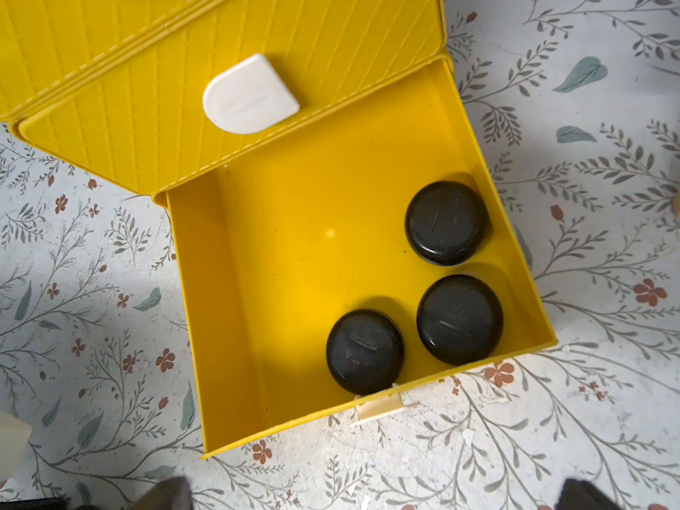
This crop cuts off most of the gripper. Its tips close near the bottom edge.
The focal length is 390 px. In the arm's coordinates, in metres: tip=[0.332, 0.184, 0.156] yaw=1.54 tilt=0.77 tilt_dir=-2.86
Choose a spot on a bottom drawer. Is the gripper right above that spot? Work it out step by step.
Bottom drawer: pixel (292, 247)
Where the gripper would land: (451, 435)
Offset right in the image ≈ -0.108 m
Offset up in the image ≈ 0.118 m
Image right, in the arm's axes = (cos(yaw), sin(yaw)) = (cos(1.54), sin(1.54)) = (0.031, 1.000)
Image up, in the arm's axes = (-sin(yaw), cos(yaw)) = (-1.000, 0.031)
Move = offset right × image right + offset up × image up = -0.108 × (0.031, 1.000) + 0.118 × (-1.000, 0.031) = (-0.121, -0.104) m
Target = tip + move = (0.332, 0.184) + (-0.121, -0.104) = (0.211, 0.080) m
Length of the move = √((-0.121)² + (-0.104)²) = 0.160 m
Lined up (within 0.02 m)? 0.160 ≥ 0.02, so no
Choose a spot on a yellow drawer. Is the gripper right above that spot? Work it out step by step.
Yellow drawer: pixel (343, 20)
Where the gripper would land: (451, 435)
Offset right in the image ≈ -0.022 m
Offset up in the image ≈ 0.162 m
Image right, in the arm's axes = (cos(yaw), sin(yaw)) = (cos(1.54), sin(1.54)) = (0.031, 1.000)
Image up, in the arm's axes = (-sin(yaw), cos(yaw)) = (-1.000, 0.031)
Move = offset right × image right + offset up × image up = -0.022 × (0.031, 1.000) + 0.162 × (-1.000, 0.031) = (-0.163, -0.017) m
Target = tip + move = (0.332, 0.184) + (-0.163, -0.017) = (0.169, 0.167) m
Length of the move = √((-0.163)² + (-0.017)²) = 0.164 m
Lined up (within 0.02 m)? 0.164 ≥ 0.02, so no
